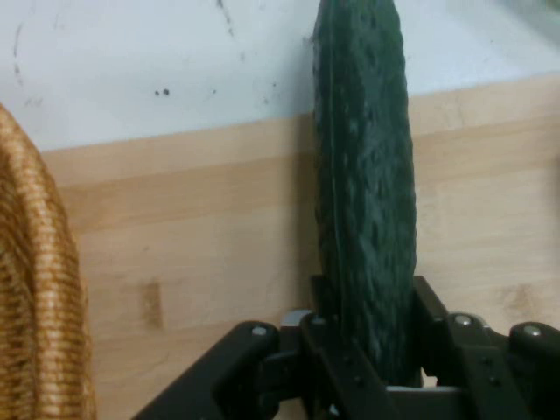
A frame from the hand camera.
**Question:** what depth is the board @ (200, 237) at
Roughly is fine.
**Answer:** about 25 centimetres

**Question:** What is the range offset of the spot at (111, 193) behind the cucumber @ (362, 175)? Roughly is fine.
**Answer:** about 10 centimetres

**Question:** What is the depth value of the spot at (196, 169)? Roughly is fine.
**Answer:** about 26 centimetres

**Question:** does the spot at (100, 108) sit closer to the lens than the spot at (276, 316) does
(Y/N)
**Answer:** N

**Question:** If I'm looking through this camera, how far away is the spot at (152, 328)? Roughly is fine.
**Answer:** about 24 centimetres

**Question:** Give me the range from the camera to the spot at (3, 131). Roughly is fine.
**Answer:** about 16 centimetres

